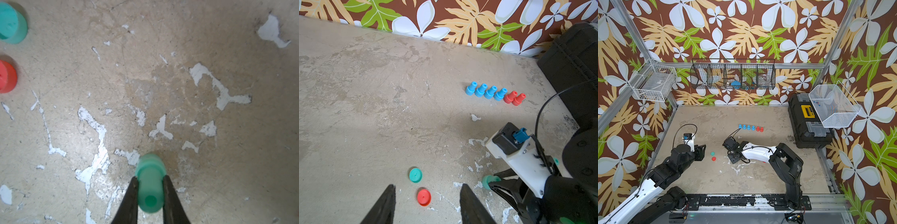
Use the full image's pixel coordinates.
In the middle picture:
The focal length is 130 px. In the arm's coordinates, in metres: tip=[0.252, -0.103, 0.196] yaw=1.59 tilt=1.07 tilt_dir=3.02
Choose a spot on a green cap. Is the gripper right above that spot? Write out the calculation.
Green cap: pixel (415, 174)
Where the gripper would land: (404, 203)
Offset right in the image ≈ 0.017 m
Offset up in the image ≈ 0.047 m
Image right, in the arm's axes = (cos(yaw), sin(yaw)) = (cos(1.59), sin(1.59)) = (-0.019, 1.000)
Image up, in the arm's axes = (-sin(yaw), cos(yaw)) = (-1.000, -0.019)
Move = offset right * image right + offset up * image up = 0.017 * (-0.019, 1.000) + 0.047 * (-1.000, -0.019) = (-0.047, 0.016) m
New position = tip + move = (0.252, -0.103) + (-0.047, 0.016) = (0.205, -0.087) m
Length of the move = sqrt((-0.047)^2 + 0.016^2) = 0.050 m
Lined up (within 0.02 m)? 0.050 >= 0.02, so no
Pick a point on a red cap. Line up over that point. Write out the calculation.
Red cap: pixel (424, 197)
Where the gripper would land: (404, 203)
Offset right in the image ≈ 0.036 m
Offset up in the image ≈ 0.010 m
Image right, in the arm's axes = (cos(yaw), sin(yaw)) = (cos(1.59), sin(1.59)) = (-0.019, 1.000)
Image up, in the arm's axes = (-sin(yaw), cos(yaw)) = (-1.000, -0.019)
Move = offset right * image right + offset up * image up = 0.036 * (-0.019, 1.000) + 0.010 * (-1.000, -0.019) = (-0.011, 0.036) m
New position = tip + move = (0.252, -0.103) + (-0.011, 0.036) = (0.241, -0.067) m
Length of the move = sqrt((-0.011)^2 + 0.036^2) = 0.038 m
Already lined up (within 0.02 m)? 0.038 >= 0.02, so no
